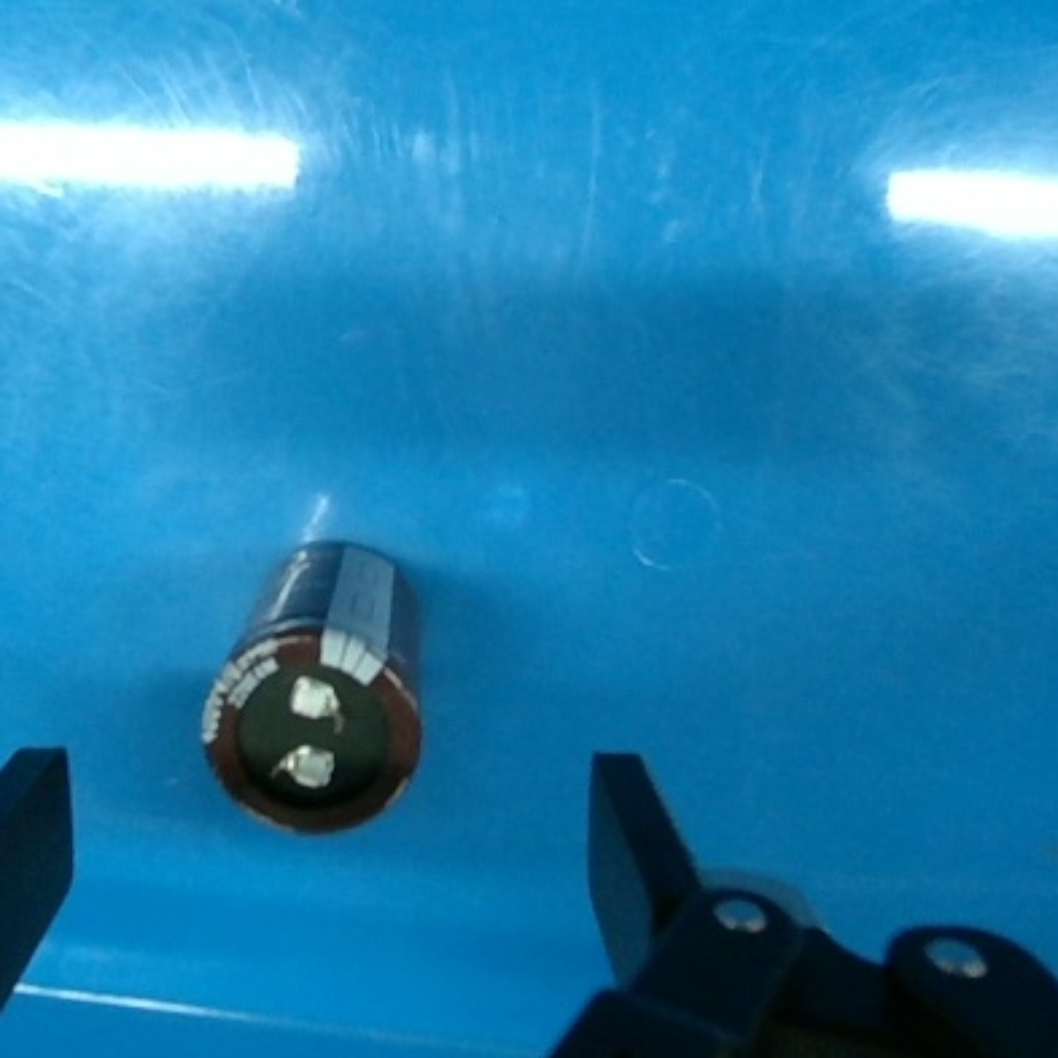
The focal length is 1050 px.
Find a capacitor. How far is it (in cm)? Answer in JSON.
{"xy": [310, 728], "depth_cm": 14.3}
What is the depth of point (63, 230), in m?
0.176
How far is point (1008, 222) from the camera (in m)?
0.174
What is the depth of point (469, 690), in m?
0.189
